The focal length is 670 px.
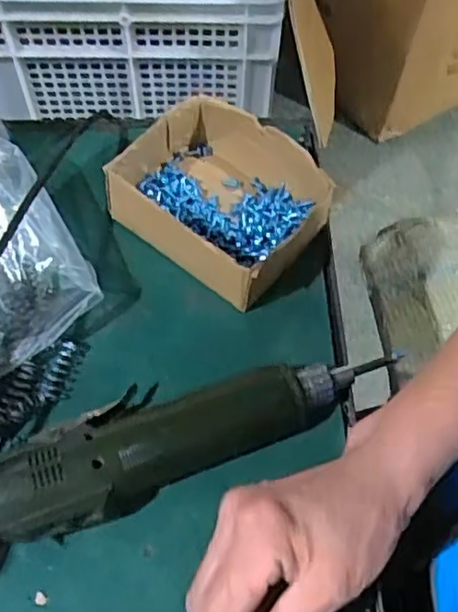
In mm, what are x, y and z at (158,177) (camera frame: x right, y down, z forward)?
(-51, -93, 480)

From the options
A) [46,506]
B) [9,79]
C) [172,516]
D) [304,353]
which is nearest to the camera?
[46,506]

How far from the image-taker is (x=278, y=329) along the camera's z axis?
0.461 meters

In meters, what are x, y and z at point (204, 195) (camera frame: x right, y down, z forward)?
(-0.018, -0.081, 0.490)

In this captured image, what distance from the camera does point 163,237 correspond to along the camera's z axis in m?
0.442

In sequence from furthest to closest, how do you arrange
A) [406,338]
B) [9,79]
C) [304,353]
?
[9,79]
[406,338]
[304,353]

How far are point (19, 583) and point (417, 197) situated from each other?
123.9 centimetres

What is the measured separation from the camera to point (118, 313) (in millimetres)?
443

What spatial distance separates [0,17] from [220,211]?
0.438m

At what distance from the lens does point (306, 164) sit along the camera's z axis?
45.5 centimetres

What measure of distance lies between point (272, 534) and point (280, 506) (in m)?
0.012

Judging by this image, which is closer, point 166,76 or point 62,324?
point 62,324

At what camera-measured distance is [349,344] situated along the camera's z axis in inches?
47.79

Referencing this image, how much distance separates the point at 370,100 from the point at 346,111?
54mm

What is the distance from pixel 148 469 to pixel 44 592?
84 mm

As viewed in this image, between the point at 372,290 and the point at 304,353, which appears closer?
the point at 304,353

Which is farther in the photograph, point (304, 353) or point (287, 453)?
point (304, 353)

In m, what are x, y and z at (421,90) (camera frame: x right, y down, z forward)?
(0.378, -0.422, 1.296)

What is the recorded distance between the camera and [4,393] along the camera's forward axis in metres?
0.401

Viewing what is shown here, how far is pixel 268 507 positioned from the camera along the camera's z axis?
29.4 centimetres

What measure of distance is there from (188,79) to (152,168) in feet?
1.467

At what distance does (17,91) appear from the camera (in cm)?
84.6

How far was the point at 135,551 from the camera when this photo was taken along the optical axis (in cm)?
37.8
